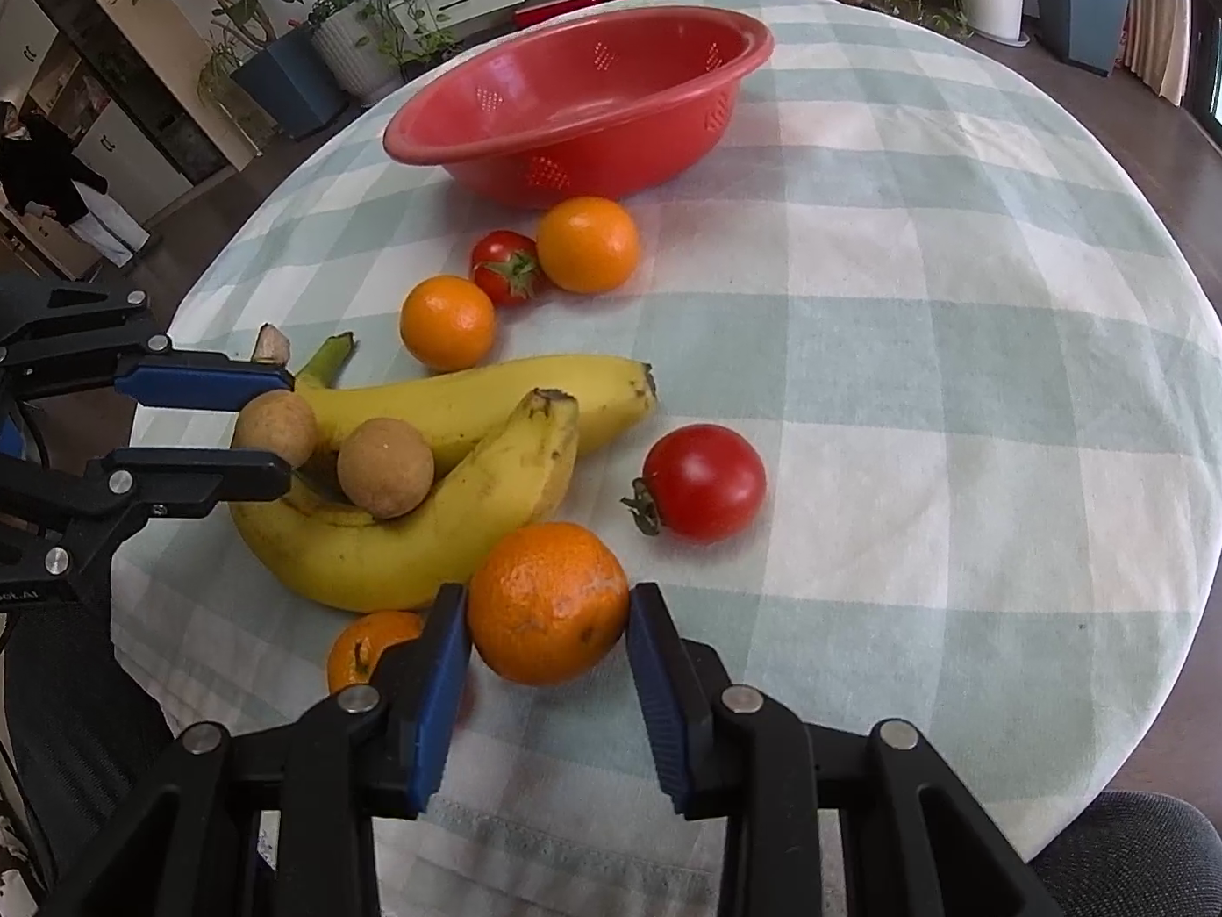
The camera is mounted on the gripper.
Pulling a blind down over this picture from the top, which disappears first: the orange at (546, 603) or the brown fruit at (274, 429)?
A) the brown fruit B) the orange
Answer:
A)
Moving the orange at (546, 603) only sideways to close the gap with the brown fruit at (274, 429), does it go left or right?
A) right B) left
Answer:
B)
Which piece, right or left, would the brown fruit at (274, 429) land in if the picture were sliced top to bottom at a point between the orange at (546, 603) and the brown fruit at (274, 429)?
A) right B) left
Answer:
B)
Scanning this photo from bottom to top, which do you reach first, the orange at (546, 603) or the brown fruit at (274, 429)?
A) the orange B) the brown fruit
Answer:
A)
